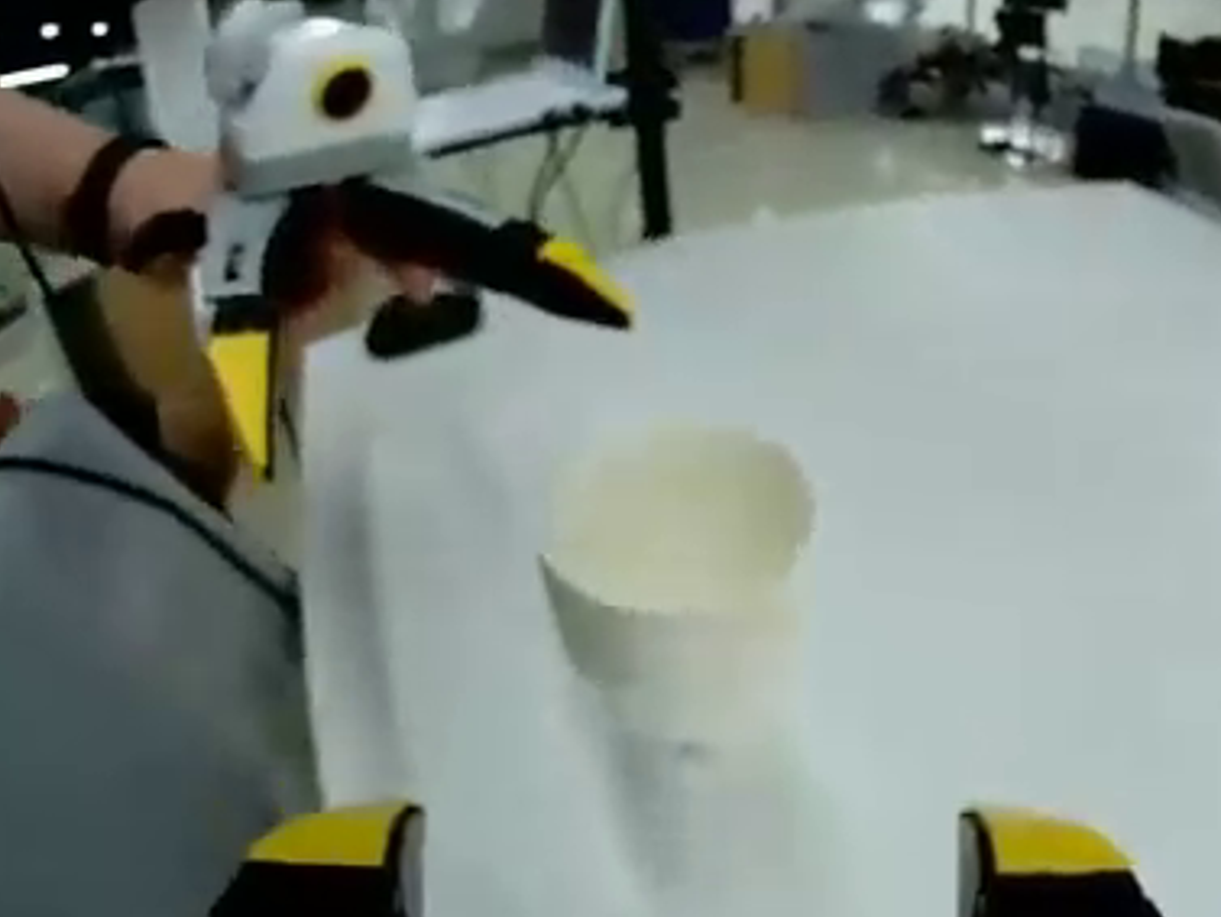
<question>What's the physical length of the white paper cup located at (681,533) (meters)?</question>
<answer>0.088 m.</answer>
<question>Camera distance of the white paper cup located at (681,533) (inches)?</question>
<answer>7.7 in.</answer>
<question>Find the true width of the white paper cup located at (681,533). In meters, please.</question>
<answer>0.059 m.</answer>
